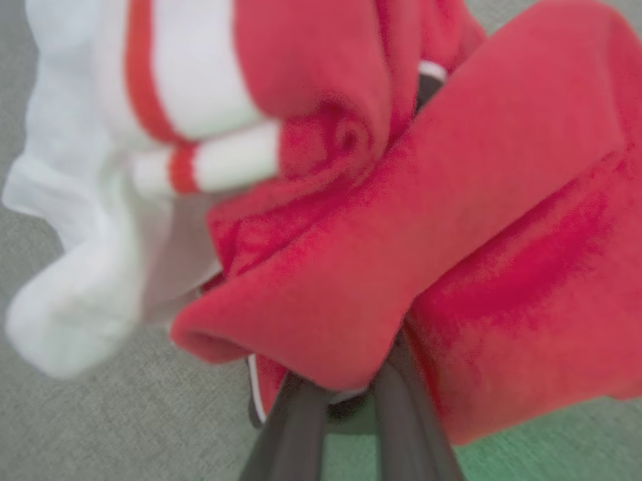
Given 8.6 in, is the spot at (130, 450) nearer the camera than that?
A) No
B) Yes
B) Yes

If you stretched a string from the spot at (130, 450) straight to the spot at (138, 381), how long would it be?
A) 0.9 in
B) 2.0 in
A) 0.9 in

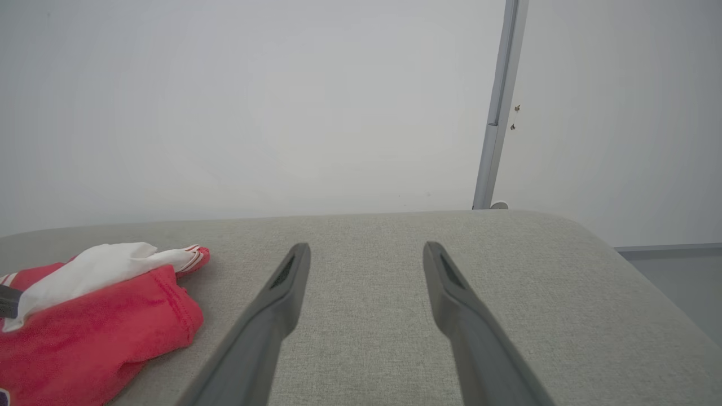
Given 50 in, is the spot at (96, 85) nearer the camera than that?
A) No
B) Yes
B) Yes

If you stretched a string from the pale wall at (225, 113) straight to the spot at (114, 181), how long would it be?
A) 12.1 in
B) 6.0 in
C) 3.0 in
A) 12.1 in

